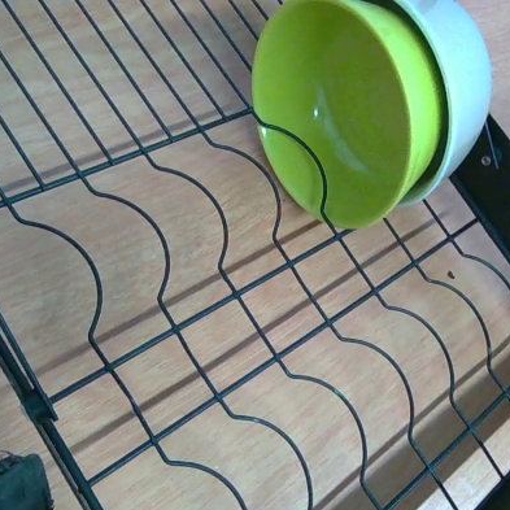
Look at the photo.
1. Measured horizontally, which side edge of the photo is a longer distance from the yellow-green bowl at (347, 78): right or left?
left
2. In a selfie-style mirrored version of this photo, is the yellow-green bowl at (347, 78) on the right side?
no
